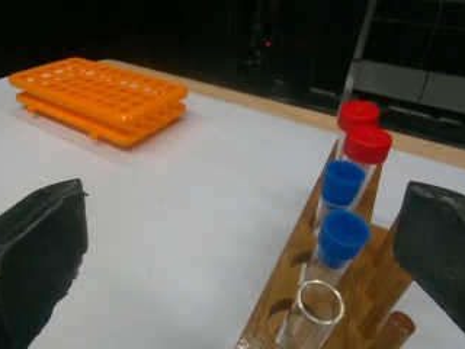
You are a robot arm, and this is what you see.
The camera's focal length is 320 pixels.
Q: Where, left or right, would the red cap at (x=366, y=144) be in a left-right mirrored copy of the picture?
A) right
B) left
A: B
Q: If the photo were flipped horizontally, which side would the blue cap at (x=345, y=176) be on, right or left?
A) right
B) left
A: B
